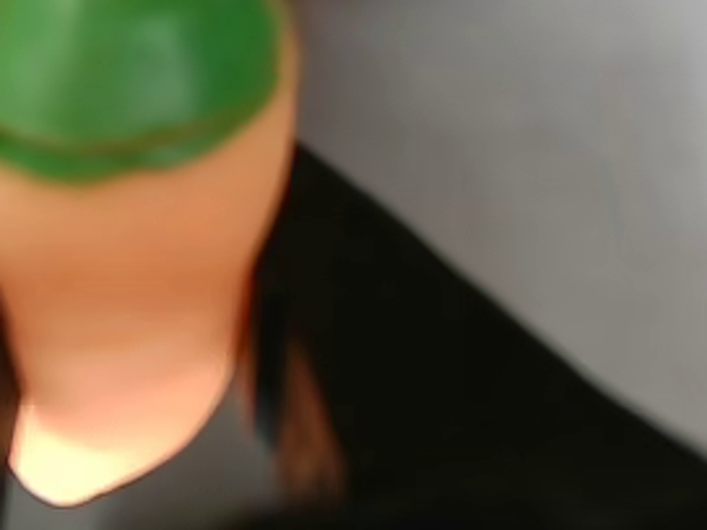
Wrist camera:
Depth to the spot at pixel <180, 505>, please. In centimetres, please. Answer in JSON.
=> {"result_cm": 24.3}
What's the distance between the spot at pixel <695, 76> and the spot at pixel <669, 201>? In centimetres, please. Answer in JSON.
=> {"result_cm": 2.2}
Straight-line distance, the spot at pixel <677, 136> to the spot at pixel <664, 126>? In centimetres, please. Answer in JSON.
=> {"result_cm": 0.3}
